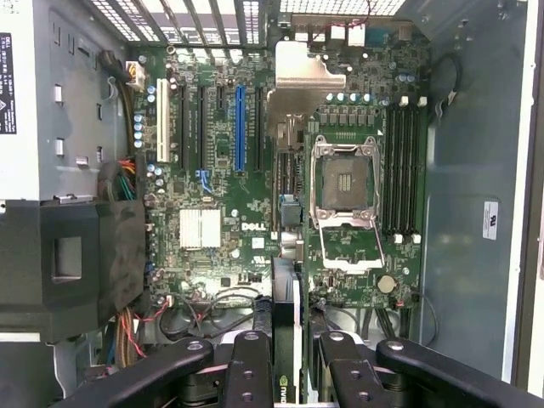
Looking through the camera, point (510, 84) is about 0.24 m away.
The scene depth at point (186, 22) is 0.31 m.
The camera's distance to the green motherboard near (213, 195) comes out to 0.37 m.
